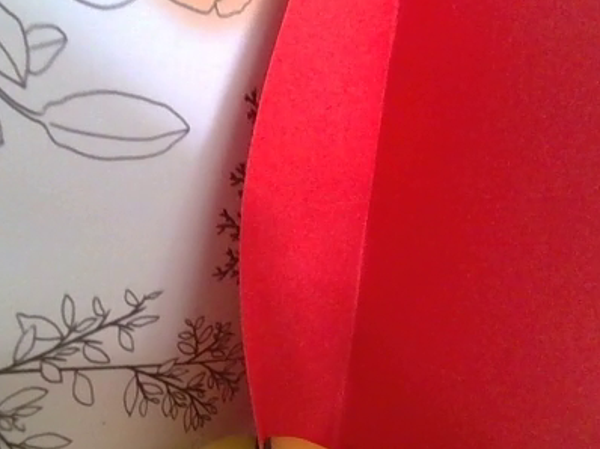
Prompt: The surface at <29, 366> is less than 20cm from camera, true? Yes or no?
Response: Yes.

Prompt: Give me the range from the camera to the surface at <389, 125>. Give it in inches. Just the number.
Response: 4

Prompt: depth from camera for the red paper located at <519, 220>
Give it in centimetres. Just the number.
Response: 9

